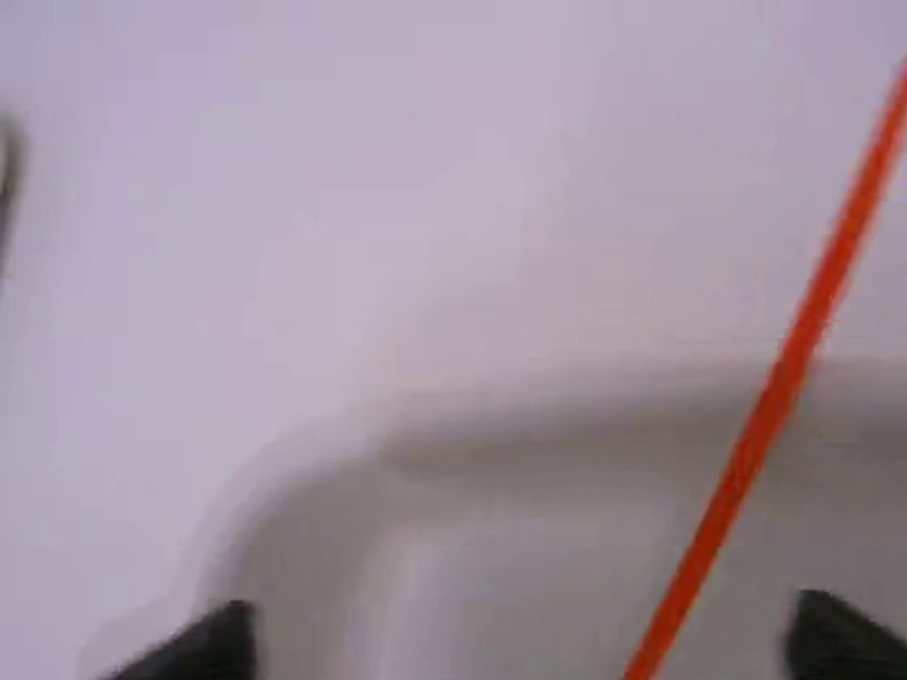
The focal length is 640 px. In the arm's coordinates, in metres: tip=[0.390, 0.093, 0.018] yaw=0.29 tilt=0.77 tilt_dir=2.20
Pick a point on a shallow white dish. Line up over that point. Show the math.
Shallow white dish: at (457, 581)
Spot straight below the gripper: (598, 610)
Gap right in the picture: about -0.035 m
Gap up in the picture: about 0.006 m
Picture right, in the arm's axes = (cos(yaw), sin(yaw)) = (cos(0.29), sin(0.29)) = (0.958, 0.286)
Picture up, in the arm's axes = (-sin(yaw), cos(yaw)) = (-0.286, 0.958)
Move = gap right * picture right + gap up * picture up = -0.035 * (0.958, 0.286) + 0.006 * (-0.286, 0.958) = (-0.035, -0.004) m
Goal = tip + move = (0.390, 0.093) + (-0.035, -0.004) = (0.355, 0.089) m
Distance to move = sqrt((-0.035)^2 + (-0.004)^2) = 0.035 m
Lined up before moving (within 0.02 m)? 0.035 >= 0.02, so no
